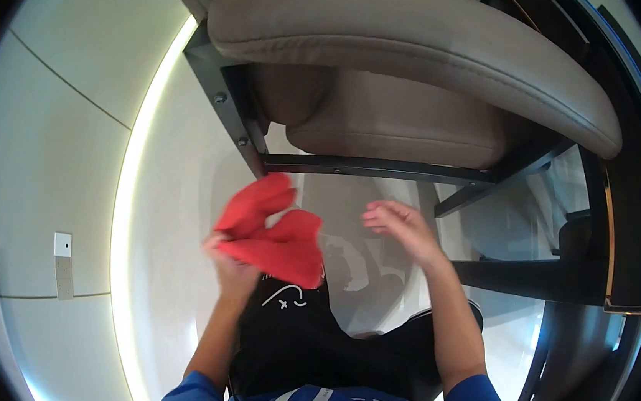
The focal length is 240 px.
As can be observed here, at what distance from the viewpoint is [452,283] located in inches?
12.00

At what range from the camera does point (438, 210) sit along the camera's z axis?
751 mm

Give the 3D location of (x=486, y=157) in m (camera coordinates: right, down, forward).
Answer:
(0.283, -0.074, 0.324)

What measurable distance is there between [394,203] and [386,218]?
0.042 meters

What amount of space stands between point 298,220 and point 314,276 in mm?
113

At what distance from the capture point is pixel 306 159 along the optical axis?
387 millimetres

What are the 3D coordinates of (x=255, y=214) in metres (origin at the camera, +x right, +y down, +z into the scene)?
(-0.102, 0.022, 0.358)

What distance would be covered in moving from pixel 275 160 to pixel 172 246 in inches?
26.34

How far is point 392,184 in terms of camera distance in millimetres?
805

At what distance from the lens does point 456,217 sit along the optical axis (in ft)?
2.445

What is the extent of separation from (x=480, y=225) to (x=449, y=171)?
52.0 cm

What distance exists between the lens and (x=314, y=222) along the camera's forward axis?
428 millimetres

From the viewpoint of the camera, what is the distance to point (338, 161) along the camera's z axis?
0.385 meters

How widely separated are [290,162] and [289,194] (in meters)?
0.062

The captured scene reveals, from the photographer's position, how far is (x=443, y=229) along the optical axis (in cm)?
75.0

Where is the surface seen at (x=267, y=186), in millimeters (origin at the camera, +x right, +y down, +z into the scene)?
(-87, -22, 384)

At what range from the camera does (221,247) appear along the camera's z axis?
0.986 feet
